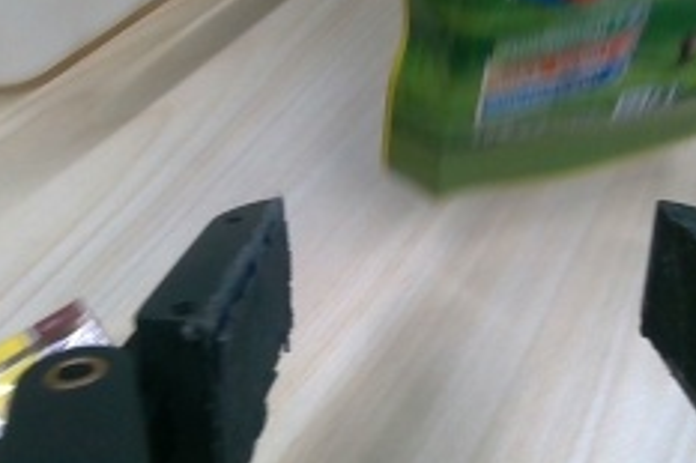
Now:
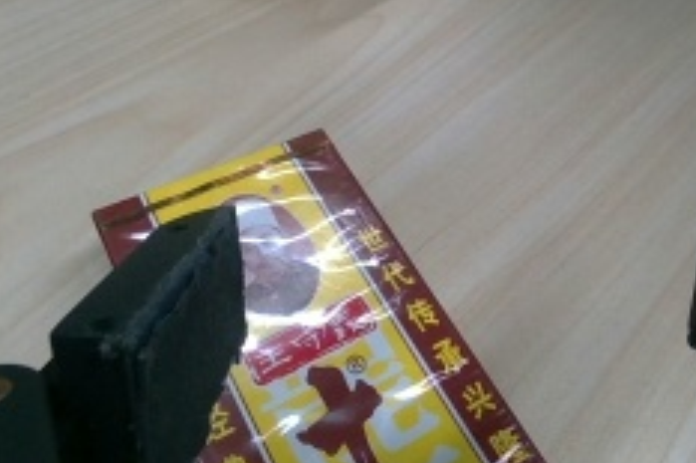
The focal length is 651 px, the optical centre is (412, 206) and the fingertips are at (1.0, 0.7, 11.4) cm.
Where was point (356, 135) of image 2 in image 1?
[143, 271]
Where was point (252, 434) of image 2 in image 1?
out of view
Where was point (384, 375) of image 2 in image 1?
out of view
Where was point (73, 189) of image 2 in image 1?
out of view
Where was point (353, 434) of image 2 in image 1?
out of view
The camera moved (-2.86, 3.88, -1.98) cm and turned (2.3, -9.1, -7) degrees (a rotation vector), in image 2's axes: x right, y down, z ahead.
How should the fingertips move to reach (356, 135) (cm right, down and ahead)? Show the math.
Match in image 1: (143, 271)
Lens distortion: small
Without the rotation = (143, 271) rotated by (-2.3, 9.1, 7) degrees = (249, 268)
Parallax in y = 268 - 135 = 133 px
Pixels from centre = 268 - 206 = 62 px
Depth = (focal length * move down - pixels from centre * move ahead) / parallax = (651 * 3.88 - 62 * (-1.98)) / 133 = (2525.88 - (-122.76)) / 133 = 2648.64 / 133 = 19.9 cm
Right of the camera = (x - centre x) * depth / focal length = (356 - 412) * 19.9 / 651 = -1.7 cm
Down from the camera = (y - centre y) * depth / focal length = (135 - 206) * 19.9 / 651 = -2.2 cm
From the fingertips = (right, down, depth) - fingertips = (-1.7, -2.2, 19.9) - (1.0, 0.7, 11.4) = (-2.7, -2.9, 8.5) cm
Between the fingers? no
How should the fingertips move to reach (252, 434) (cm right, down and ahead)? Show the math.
Match in image 1: out of view, so can't triangulate
Depth by eye ~ 12.4 cm
Right of the camera = (x - centre x) * depth / focal length = (252 - 412) * 12.4 / 651 = -3.0 cm
Down from the camera = (y - centre y) * depth / focal length = (434 - 206) * 12.4 / 651 = 4.3 cm
From the fingertips = (right, down, depth) - fingertips = (-3.0, 4.3, 12.4) - (1.0, 0.7, 11.4) = (-4.0, 3.6, 1.0) cm
Between the fingers? no
